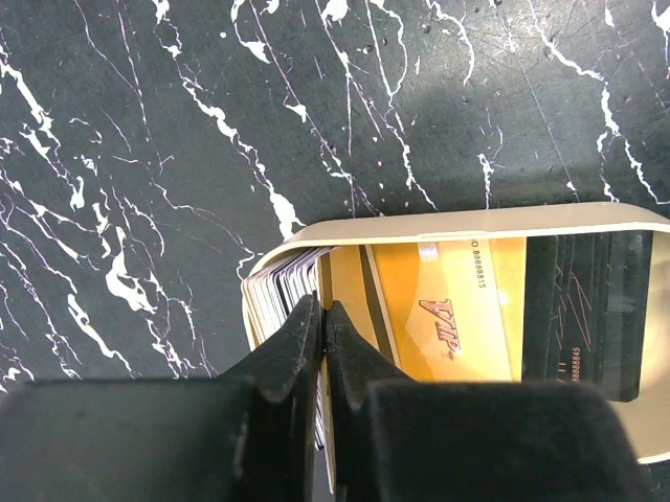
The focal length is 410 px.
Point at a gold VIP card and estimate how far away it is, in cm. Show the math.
Pixel: (438, 284)
Edges: (390, 321), (497, 303)
Span in the image = √((497 - 390)² + (321 - 303)²) = 109 px
True span ≈ 5.0 cm
Distance = focal length × true span / span in the image = 410 × 5.0 / 109 = 18.8 cm
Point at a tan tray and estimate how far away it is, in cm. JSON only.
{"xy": [645, 417], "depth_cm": 16.5}
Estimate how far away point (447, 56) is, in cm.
17.0
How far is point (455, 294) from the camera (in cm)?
18.3
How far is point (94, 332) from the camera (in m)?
0.287
